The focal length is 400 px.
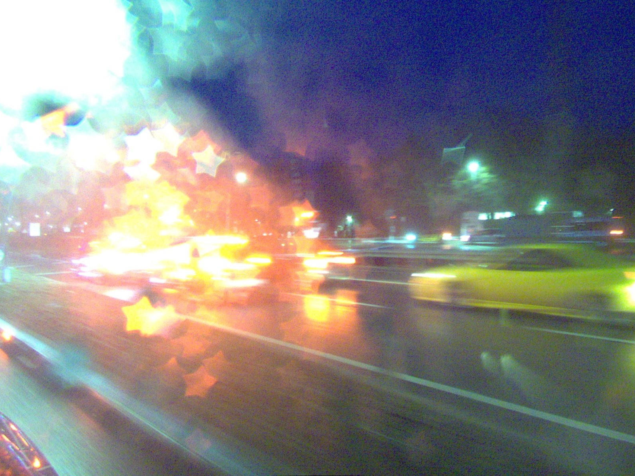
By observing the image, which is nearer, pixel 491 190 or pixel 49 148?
pixel 49 148

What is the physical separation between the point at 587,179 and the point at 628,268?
45.2 m

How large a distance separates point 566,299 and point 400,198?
45859 millimetres

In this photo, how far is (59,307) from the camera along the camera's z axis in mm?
8205

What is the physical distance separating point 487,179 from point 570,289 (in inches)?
1805

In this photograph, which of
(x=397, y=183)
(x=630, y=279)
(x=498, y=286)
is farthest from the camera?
(x=397, y=183)

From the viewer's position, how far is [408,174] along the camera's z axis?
2196 inches

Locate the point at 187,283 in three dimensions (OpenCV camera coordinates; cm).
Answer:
(-303, 104, 933)

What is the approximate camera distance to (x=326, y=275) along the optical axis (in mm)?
11289

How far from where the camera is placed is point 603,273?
6.11m

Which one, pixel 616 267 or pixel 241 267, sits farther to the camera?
pixel 241 267

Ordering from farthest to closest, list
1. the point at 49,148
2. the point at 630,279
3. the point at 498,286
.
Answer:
the point at 49,148 > the point at 498,286 > the point at 630,279

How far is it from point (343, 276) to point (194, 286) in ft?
15.0

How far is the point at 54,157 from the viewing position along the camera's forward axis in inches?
813

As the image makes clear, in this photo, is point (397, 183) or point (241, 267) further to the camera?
point (397, 183)

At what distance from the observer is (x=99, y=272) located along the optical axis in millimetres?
13107

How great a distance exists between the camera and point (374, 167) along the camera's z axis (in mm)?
69400

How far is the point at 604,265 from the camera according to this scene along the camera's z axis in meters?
6.18

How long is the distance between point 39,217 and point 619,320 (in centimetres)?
7628

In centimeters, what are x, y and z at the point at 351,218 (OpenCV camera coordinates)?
(559, -305, 6436)

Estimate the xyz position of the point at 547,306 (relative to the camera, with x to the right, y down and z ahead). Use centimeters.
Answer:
(389, 112, 663)

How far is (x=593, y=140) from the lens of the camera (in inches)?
1623

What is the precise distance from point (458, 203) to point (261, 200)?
117ft
